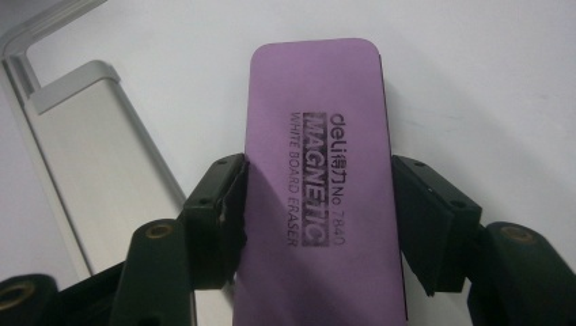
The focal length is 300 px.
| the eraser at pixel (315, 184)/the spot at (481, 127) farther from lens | the spot at (481, 127) |
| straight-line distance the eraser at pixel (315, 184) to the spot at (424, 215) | 0.030m |
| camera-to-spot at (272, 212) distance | 0.085m |
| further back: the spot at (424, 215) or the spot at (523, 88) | the spot at (523, 88) |
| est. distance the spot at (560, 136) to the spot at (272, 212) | 0.126m |
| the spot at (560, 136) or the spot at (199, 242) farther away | the spot at (560, 136) |
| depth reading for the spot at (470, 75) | 0.136m |
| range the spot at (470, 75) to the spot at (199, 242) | 0.138m |
